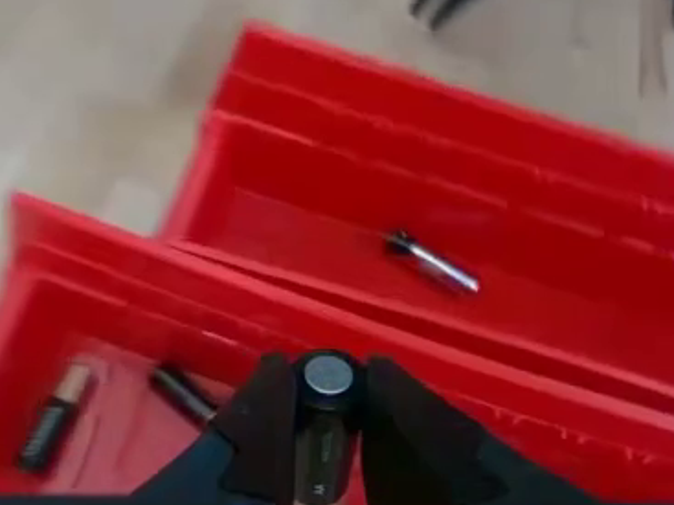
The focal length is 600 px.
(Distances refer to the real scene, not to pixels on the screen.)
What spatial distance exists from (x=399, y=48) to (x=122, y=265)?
260 millimetres

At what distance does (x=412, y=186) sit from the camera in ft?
0.944

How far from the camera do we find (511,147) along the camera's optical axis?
0.257 metres

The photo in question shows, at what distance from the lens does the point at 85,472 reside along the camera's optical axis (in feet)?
0.778

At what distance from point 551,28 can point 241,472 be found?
1.413ft

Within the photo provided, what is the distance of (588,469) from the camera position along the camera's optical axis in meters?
0.231

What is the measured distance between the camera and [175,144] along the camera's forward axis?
1.062ft

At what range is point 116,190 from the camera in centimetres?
30.3

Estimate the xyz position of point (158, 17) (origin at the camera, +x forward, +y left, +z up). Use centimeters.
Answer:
(36.2, 11.1, 14.5)

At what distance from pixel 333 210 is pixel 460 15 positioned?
18.7 cm

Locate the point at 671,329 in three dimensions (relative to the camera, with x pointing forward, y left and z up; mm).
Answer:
(334, -172, -41)

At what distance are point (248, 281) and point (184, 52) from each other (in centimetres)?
22.1

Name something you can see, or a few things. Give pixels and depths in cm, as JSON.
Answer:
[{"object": "small grey cylindrical battery", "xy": [322, 445], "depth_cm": 10.1}]

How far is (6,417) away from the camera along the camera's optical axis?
0.727ft

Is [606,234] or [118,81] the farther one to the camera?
[118,81]

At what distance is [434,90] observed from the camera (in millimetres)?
241

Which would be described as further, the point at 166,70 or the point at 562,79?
the point at 562,79

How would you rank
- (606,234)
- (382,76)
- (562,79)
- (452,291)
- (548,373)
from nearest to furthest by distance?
1. (548,373)
2. (382,76)
3. (606,234)
4. (452,291)
5. (562,79)
